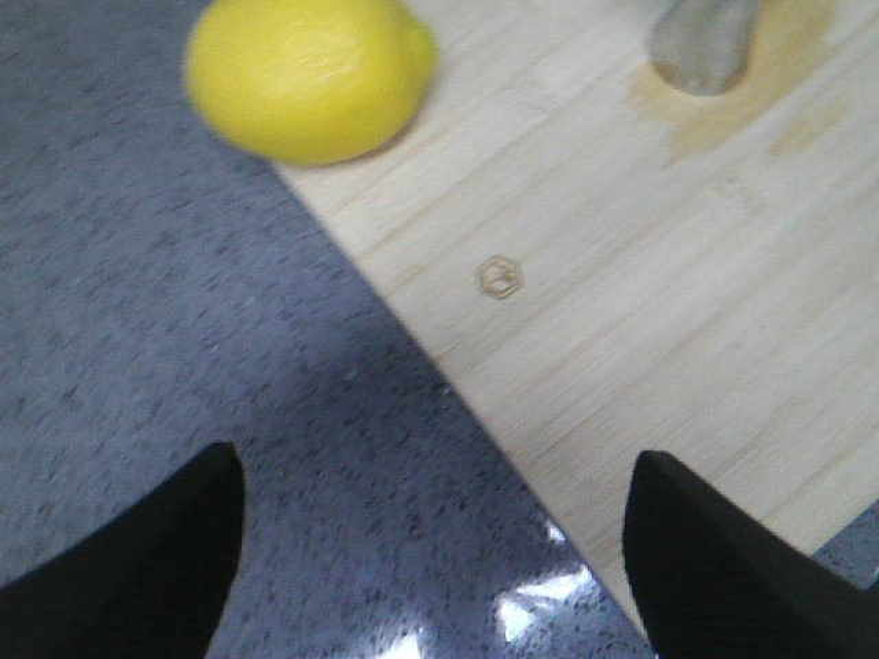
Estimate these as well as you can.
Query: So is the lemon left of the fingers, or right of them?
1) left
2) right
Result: 1)
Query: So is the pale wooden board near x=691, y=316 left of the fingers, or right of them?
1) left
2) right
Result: 2)
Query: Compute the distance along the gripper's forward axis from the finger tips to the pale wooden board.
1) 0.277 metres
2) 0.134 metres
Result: 2)
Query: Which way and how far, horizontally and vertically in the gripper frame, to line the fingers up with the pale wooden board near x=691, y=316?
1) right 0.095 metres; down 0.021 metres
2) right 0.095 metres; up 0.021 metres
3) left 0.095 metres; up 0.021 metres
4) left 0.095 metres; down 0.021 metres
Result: 1)
